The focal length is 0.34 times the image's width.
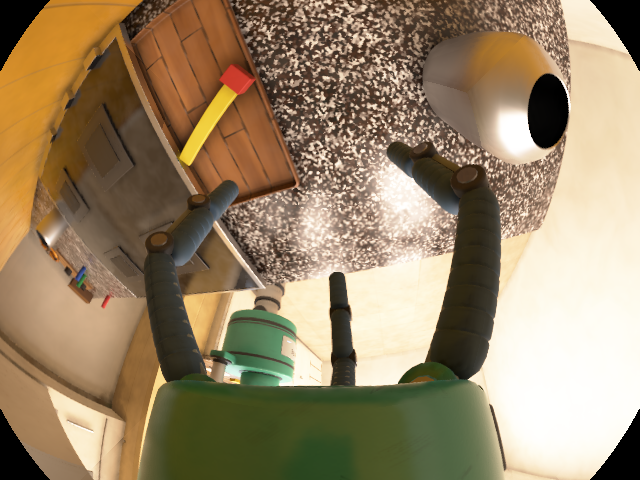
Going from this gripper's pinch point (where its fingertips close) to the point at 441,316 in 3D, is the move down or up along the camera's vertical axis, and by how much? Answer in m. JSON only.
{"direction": "down", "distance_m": 0.041}

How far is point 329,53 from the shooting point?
0.684 ft

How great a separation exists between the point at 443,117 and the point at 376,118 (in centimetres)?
9.5

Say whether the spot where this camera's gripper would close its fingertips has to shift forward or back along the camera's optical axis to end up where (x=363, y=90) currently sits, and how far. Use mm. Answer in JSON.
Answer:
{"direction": "forward", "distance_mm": 77}

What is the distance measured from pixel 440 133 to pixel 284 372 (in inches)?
35.74

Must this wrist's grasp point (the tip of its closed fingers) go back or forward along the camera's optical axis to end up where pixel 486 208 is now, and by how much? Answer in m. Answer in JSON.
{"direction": "back", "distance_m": 0.113}

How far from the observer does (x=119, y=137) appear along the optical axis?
235mm

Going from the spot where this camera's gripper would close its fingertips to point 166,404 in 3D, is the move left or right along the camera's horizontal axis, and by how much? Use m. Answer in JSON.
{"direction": "left", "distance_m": 0.028}

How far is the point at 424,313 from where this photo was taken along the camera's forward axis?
2.46m

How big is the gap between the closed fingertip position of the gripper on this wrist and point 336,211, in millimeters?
220

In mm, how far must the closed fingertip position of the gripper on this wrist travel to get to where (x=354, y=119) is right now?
188

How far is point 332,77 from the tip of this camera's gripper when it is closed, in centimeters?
20.4

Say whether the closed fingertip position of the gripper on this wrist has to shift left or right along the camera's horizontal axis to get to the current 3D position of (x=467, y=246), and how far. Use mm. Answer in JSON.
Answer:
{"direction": "right", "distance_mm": 41}

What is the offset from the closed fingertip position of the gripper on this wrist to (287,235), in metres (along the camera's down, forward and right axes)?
(0.013, 0.259, -0.064)

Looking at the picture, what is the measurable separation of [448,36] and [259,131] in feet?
1.03

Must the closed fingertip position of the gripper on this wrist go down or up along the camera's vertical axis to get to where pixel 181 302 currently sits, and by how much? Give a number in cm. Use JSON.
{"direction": "down", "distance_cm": 4.6}

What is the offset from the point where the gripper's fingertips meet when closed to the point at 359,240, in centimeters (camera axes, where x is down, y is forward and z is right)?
(2.3, 26.2, 7.8)

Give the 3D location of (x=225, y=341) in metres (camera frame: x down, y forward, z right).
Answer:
(0.439, 0.811, -0.408)

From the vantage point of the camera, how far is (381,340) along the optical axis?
304.8cm

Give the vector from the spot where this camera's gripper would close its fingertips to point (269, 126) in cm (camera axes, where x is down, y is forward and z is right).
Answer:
(-14.1, 11.3, -7.3)
